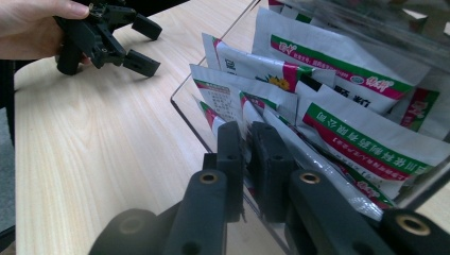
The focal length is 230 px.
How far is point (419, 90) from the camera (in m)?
0.091
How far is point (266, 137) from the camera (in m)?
0.089
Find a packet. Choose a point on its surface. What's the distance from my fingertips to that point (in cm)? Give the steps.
Where the fingertips would meet: pixel (242, 140), depth ≈ 11.2 cm
Packet: pixel (379, 74), depth ≈ 8.8 cm
Forward = object depth - fingertip depth = 8.8 - 11.2 = -2.4 cm
Right of the fingertips ≈ 5.0 cm
Down from the fingertips ≈ -2.7 cm
Straight-line distance = √(forward² + right² + down²) = √((-2.4)² + 5.0² + (-2.7)²) = 6.2 cm
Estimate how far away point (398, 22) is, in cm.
8.5
